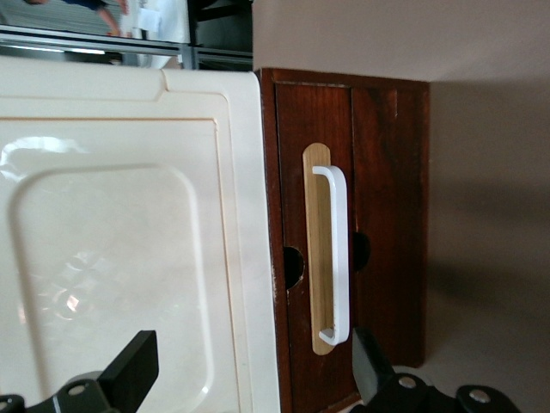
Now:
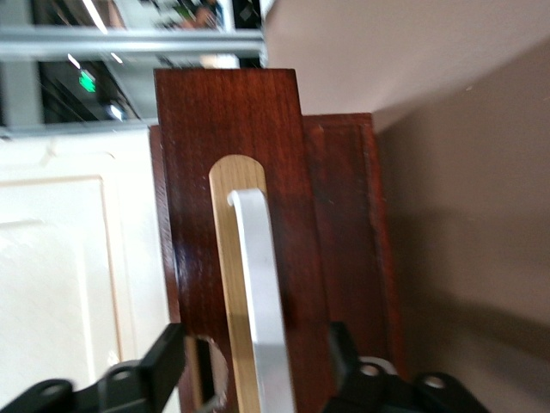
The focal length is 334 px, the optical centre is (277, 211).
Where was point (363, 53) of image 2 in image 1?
[427, 26]
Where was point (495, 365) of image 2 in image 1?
[533, 285]
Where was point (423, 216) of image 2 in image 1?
[478, 177]
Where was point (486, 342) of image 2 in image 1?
[528, 270]
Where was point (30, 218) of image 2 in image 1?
[141, 161]
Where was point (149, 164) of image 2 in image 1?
[259, 111]
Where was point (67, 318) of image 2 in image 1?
[179, 267]
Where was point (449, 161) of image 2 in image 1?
[519, 136]
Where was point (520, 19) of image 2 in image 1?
out of view
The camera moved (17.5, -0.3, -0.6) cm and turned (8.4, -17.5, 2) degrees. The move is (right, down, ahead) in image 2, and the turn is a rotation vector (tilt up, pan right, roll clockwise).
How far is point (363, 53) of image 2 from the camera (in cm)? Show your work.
In image 1: (427, 26)
Lens distortion: small
With the camera's turn undone = (427, 26) rotated by (-8.4, 17.5, -2) degrees = (548, 48)
Disparity in x = 548 - 363 = 185 px
Pixels from centre = 548 - 277 = 271 px
Depth = (focal length * move right - pixels from centre * move ahead) / disparity = (334 * 17.5 - 271 * (-0.6)) / 185 = (5845 - (-162.6)) / 185 = 6007.6 / 185 = 32.5 cm
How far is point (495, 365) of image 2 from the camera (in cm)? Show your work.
In image 1: (533, 285)
Lens distortion: small
With the camera's turn undone = (533, 285) rotated by (-8.4, 17.5, -2) degrees = (784, 365)
Disparity in x = 784 - 495 = 289 px
Pixels from centre = 784 - 277 = 507 px
Depth = (focal length * move right - pixels from centre * move ahead) / disparity = (334 * 17.5 - 507 * (-0.6)) / 289 = (5845 - (-304.2)) / 289 = 6149.2 / 289 = 21.3 cm
